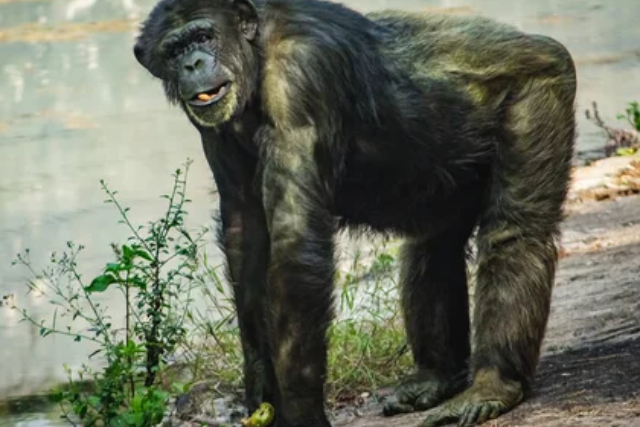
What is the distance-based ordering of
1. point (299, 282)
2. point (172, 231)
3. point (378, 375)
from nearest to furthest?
point (299, 282) < point (378, 375) < point (172, 231)

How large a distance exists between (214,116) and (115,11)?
21651 millimetres

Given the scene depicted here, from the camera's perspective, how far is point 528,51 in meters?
13.0

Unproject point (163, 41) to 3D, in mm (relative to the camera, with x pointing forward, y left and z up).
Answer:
(12489, 644, 706)

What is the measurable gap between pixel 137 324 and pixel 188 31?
2.05m

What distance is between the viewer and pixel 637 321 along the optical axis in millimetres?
13927

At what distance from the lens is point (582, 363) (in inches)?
522

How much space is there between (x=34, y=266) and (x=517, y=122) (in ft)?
26.4

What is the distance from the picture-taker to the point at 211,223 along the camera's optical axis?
2081cm

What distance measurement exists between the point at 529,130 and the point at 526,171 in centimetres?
18

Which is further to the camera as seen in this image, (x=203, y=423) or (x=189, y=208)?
(x=189, y=208)

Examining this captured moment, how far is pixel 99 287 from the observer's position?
41.6ft

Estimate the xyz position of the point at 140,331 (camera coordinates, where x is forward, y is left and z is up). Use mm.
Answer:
(13356, 789, -520)

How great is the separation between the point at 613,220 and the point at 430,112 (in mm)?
6085

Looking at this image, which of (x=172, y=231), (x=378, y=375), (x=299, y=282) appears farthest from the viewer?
(x=172, y=231)

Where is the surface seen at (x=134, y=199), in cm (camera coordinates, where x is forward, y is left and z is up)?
(2213, 135, 11)

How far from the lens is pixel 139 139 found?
25481mm

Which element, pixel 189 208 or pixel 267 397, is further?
pixel 189 208

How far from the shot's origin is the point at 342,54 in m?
12.3

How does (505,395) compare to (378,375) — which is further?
(378,375)

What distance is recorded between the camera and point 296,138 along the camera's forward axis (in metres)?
11.8

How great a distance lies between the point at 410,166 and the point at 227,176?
79cm

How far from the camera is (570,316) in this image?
49.6ft
